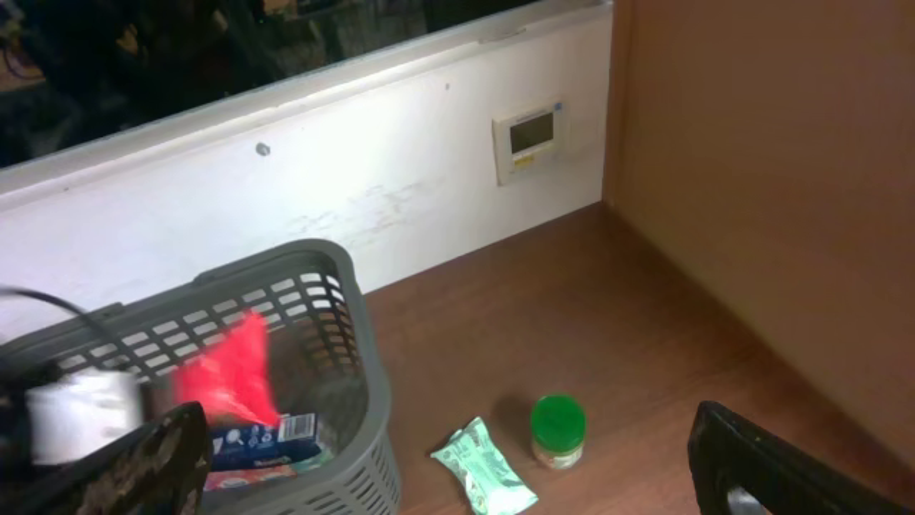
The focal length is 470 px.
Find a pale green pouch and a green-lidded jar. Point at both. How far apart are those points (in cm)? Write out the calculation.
Pale green pouch: at (462, 459), depth ≈ 58.9 cm
Green-lidded jar: at (558, 417), depth ≈ 55.8 cm
Gap in the image plane ≈ 13.2 cm
Depth gap = 58.9 - 55.8 = 3.1 cm
Straight-line distance = √(gap in the image plane² + depth gap²) = √(13.2² + 3.1²) = 13.6 cm
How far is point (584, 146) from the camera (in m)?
0.845
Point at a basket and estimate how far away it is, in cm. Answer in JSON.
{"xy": [290, 283], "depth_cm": 59.2}
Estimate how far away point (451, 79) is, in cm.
67.0
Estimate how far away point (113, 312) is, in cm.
52.6
